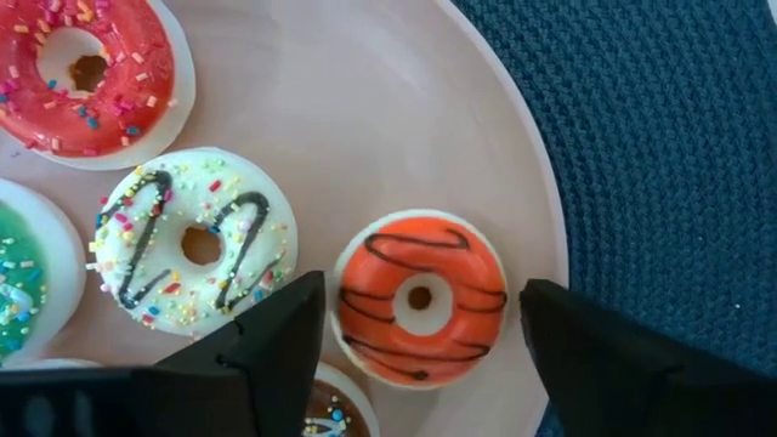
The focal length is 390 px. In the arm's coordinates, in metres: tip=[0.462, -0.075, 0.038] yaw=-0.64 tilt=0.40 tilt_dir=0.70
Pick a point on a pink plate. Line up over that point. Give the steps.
Pink plate: at (363, 109)
Where the gripper would land: (428, 291)
Error right in the image ≈ -0.018 m
Error up in the image ≈ 0.053 m
Image right, in the arm's axes = (cos(yaw), sin(yaw)) = (cos(-0.64), sin(-0.64)) = (0.802, -0.597)
Image up, in the arm's axes = (-sin(yaw), cos(yaw)) = (0.597, 0.802)
Move = error right · image right + error up · image up = -0.018 · (0.802, -0.597) + 0.053 · (0.597, 0.802) = (0.017, 0.053) m
Goal = tip + move = (0.462, -0.075) + (0.017, 0.053) = (0.479, -0.022) m
Length of the move = √(0.017² + 0.053²) = 0.056 m
Lined up before moving (within 0.02 m)? 0.056 ≥ 0.02, so no
